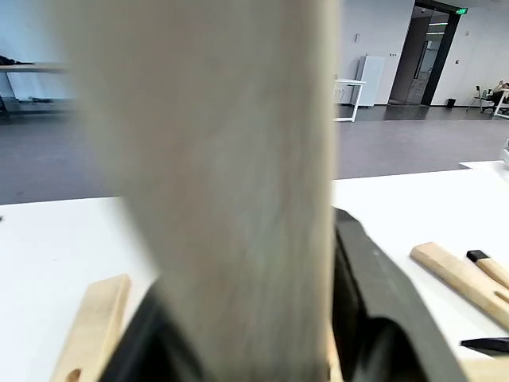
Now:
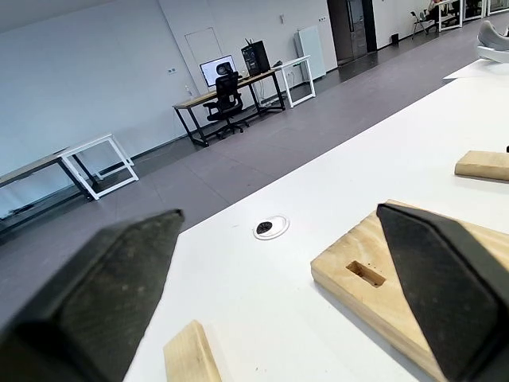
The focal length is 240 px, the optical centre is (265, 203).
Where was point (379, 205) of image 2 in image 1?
moved
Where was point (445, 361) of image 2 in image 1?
on the gripper
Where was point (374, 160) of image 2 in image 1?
[354, 208]
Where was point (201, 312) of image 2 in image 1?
[136, 270]
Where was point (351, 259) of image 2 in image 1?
hidden
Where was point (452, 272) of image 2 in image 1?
on the gripper
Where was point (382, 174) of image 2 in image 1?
hidden
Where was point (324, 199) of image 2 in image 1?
hidden
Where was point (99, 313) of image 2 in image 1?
on the gripper
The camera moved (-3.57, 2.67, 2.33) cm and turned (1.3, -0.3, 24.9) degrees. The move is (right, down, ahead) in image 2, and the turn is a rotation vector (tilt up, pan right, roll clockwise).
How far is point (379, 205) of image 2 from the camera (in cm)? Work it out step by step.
In image 1: it moved, so can't triangulate
Depth by eye ≈ 9.2 cm
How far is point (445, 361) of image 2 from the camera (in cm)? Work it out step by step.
In image 1: it moves with the camera, so can't triangulate
Depth by eye ≈ 6.1 cm
